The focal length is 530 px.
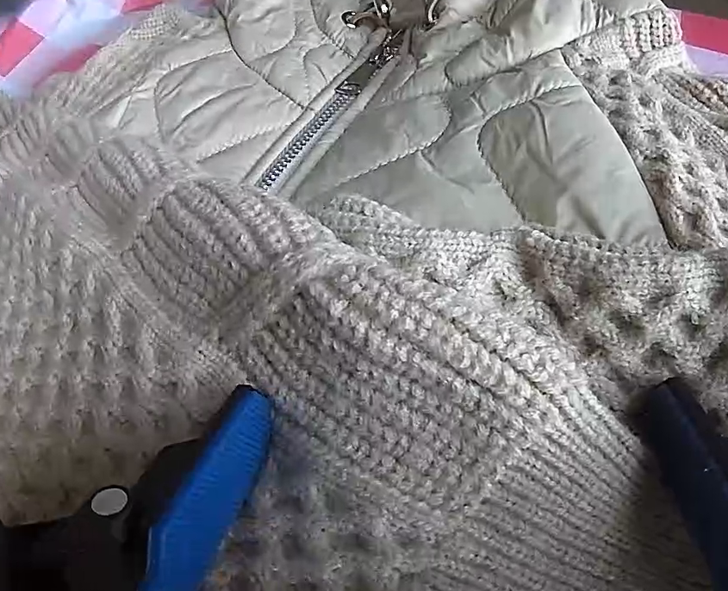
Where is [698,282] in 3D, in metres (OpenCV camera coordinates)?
(0.068, -0.002, 0.095)

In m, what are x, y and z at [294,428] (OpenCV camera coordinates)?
(-0.015, 0.028, 0.109)

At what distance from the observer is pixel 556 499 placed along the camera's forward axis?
87 millimetres

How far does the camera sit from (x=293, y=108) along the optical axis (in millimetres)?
199

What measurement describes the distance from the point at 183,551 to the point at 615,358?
0.087 metres

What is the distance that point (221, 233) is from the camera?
5.06 inches

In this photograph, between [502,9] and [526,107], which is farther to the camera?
[502,9]

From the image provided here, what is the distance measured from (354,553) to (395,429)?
0.085ft

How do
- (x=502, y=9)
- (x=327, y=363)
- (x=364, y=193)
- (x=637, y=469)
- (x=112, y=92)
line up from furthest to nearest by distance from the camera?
(x=112, y=92) > (x=502, y=9) > (x=364, y=193) > (x=327, y=363) > (x=637, y=469)

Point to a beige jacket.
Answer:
(388,98)

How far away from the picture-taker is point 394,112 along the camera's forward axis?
169 millimetres

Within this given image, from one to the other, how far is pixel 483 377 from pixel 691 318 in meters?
0.046

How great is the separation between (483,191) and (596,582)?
9.7 cm

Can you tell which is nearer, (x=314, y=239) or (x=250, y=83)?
(x=314, y=239)

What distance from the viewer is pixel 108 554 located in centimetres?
6.4

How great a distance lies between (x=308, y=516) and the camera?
100 millimetres

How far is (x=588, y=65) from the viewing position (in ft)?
0.544

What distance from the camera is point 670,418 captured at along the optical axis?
0.086m
